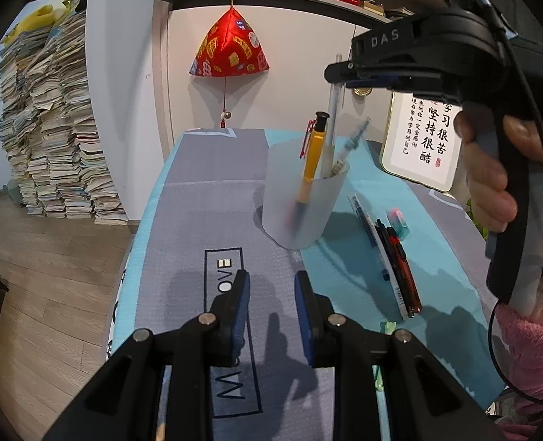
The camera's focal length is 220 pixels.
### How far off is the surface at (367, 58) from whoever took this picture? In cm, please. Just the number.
9

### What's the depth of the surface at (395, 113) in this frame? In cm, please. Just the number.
34

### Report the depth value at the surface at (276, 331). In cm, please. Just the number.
17

